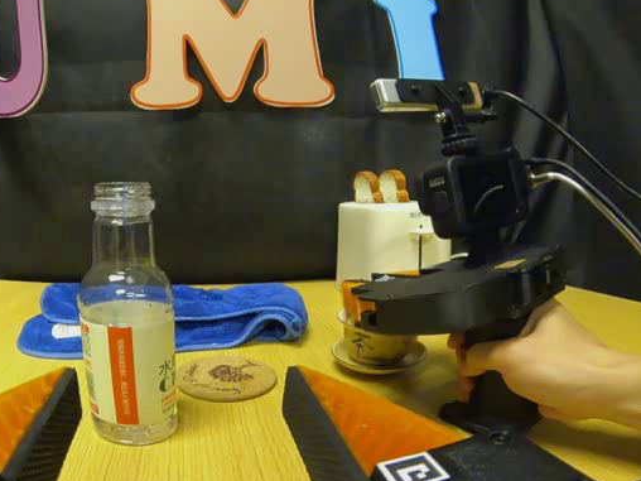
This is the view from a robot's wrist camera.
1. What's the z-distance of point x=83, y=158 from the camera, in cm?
approx. 56.0 centimeters
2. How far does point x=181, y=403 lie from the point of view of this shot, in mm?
approx. 301 millimeters
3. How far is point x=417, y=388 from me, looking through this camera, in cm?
approx. 35.2 centimeters
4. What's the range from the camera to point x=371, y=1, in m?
approx. 0.691 meters
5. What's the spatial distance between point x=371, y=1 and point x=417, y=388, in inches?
approx. 30.1 inches
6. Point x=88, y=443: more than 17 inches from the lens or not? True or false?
false
